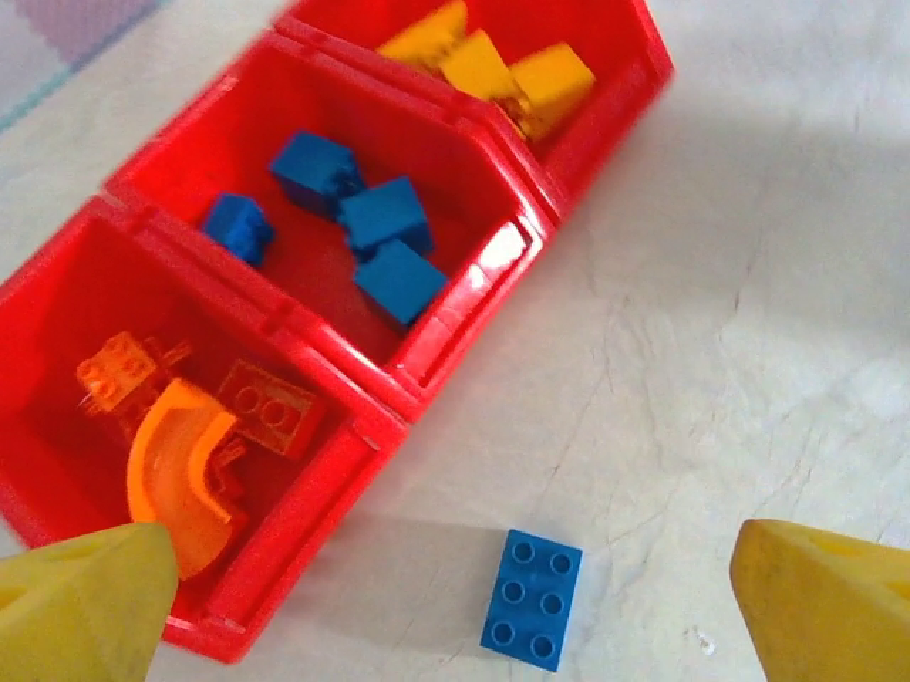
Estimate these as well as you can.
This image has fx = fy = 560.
1. Suppose the image is rotated so its right edge becomes the top edge. Would the orange plastic brick at column 279, row 412 be below or above the blue lego at column 526, row 624?
A) above
B) below
B) below
2. Is a leftward move in the image the correct choice for getting from the blue lego at column 526, row 624 to the small blue brick at column 314, row 169?
A) no
B) yes
B) yes
3. Swiping the orange plastic brick at column 279, row 412 toward the gripper: left or right, from the camera's view?
A) left
B) right
B) right
4. Is a rightward sweep from the image centre the one that risks meeting the small blue brick at column 314, row 169?
A) yes
B) no
B) no
5. In a Cartesian frame with y pointing up over the image, would subtracting the y of the small blue brick at column 314, row 169 from the y of the blue lego at column 526, row 624 give a positive or negative number?
A) positive
B) negative
B) negative
